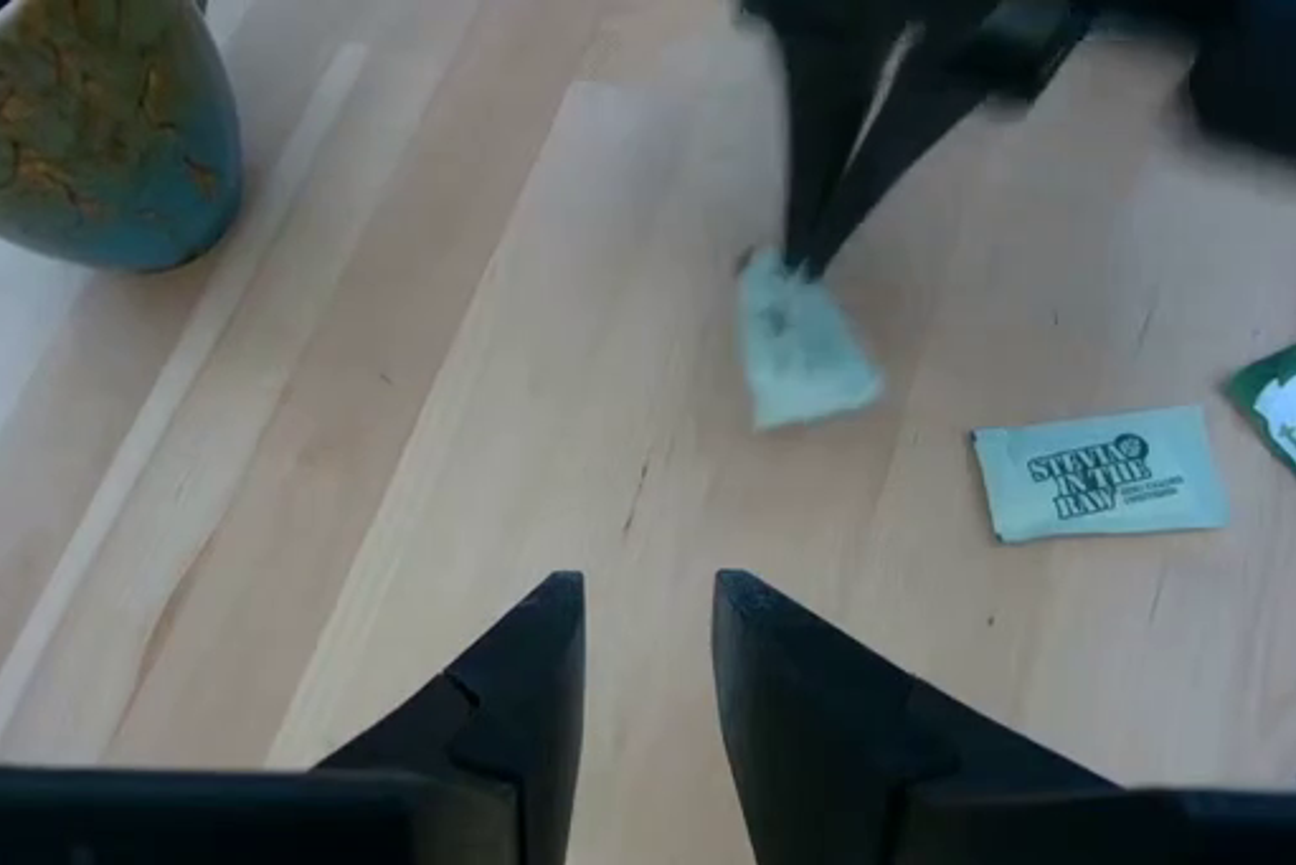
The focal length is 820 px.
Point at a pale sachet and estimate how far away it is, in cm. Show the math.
Position in the image: (1112, 473)
Edges: (987, 491), (1214, 465)
Apparent span = sqrt((1214 - 987)**2 + (491 - 465)**2) = 228 px
Physical span ~ 6.2 cm
Distance = focal length * physical span / apparent span = 820 * 6.2 / 228 = 22.3 cm
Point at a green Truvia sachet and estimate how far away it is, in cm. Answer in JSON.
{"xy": [1292, 389], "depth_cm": 23.0}
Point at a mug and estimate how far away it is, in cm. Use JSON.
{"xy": [41, 110], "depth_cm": 20.2}
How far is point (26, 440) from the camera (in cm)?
28.0
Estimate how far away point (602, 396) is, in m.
0.26
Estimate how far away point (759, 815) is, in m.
0.09
